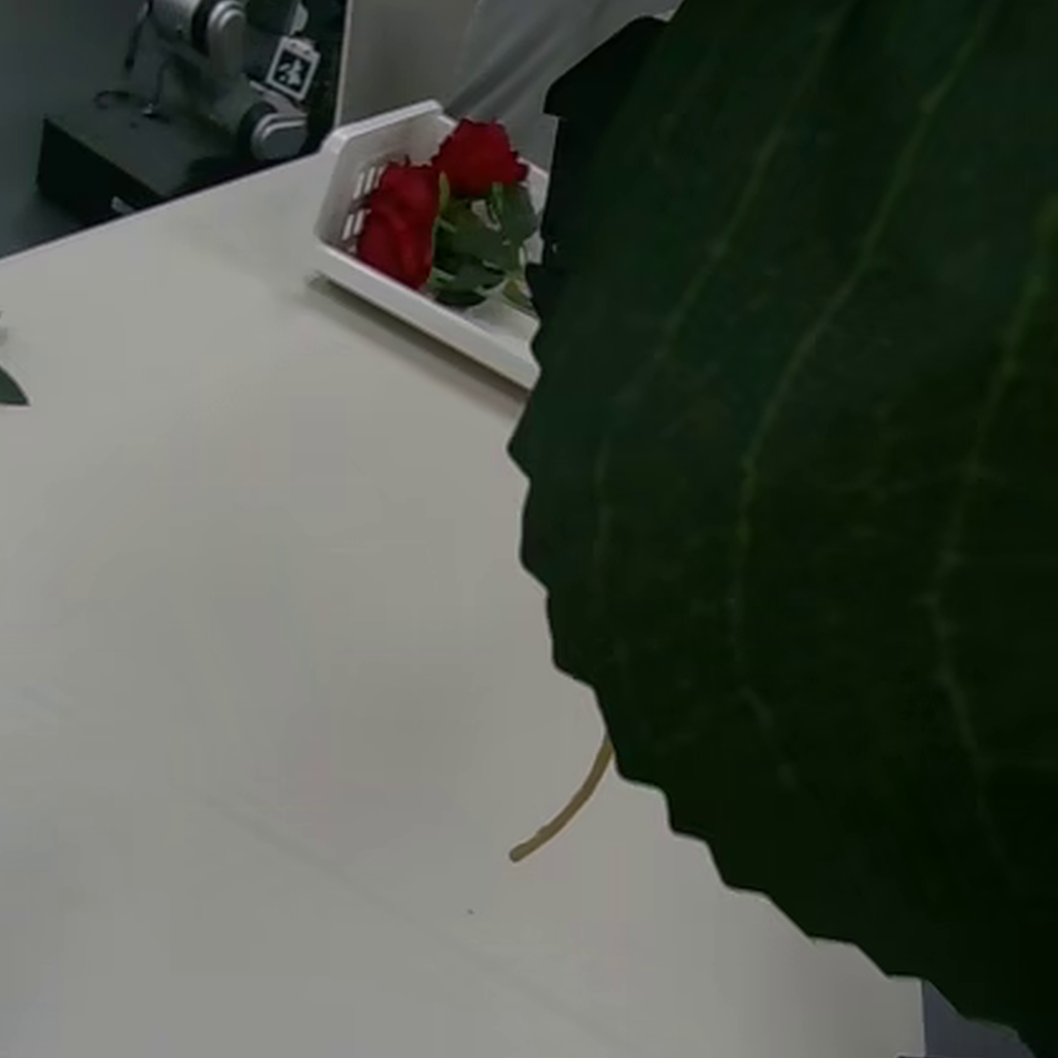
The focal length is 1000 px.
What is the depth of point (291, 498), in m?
0.623
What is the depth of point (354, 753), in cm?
49.3
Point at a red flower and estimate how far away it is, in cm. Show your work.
Location: (470, 157)
Edges: (448, 177), (509, 141)
Apparent size = sqrt((509 - 448)**2 + (177 - 141)**2) = 71 px
Physical size ~ 6.3 cm
Distance = focal length * physical size / apparent size = 1000 * 6.3 / 71 = 88.7 cm
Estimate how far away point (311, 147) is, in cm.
244.0
